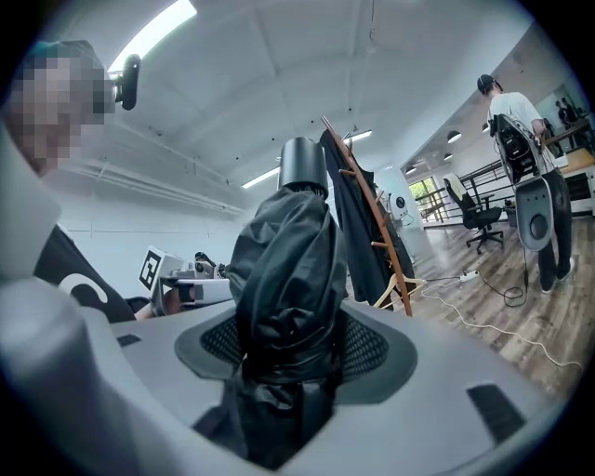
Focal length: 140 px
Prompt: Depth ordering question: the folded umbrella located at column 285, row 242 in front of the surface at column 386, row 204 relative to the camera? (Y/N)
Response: Y

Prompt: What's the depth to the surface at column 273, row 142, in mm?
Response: About 3222 millimetres.

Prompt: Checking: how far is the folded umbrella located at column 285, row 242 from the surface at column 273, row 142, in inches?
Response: Roughly 157.0 inches.

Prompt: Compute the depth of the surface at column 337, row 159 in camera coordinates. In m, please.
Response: It's about 0.749 metres away.

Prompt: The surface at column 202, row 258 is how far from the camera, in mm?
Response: Depth: 2035 millimetres.

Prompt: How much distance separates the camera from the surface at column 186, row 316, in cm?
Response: That's 6.2 centimetres.

